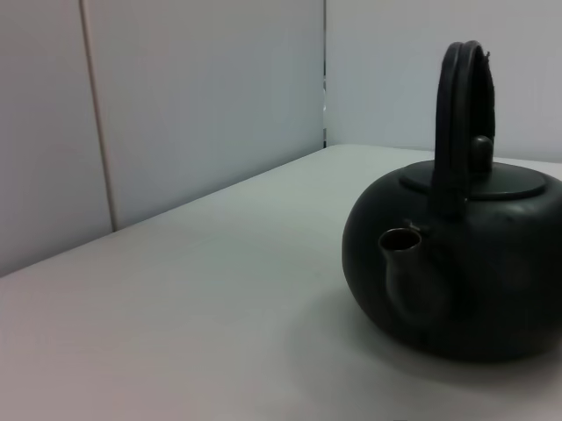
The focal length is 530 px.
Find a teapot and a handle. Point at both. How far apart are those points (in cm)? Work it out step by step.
Teapot: pixel (465, 281), depth ≈ 24.1 cm
Handle: pixel (457, 132), depth ≈ 24.1 cm
Gap across the image ≈ 6.7 cm
Depth gap = 24.1 − 24.1 = 0.0 cm
Distance = √(gap across the image² + depth gap²) = √(6.7² + 0.0²) = 6.7 cm
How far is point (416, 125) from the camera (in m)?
0.744
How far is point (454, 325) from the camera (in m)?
0.249
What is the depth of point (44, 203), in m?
0.422
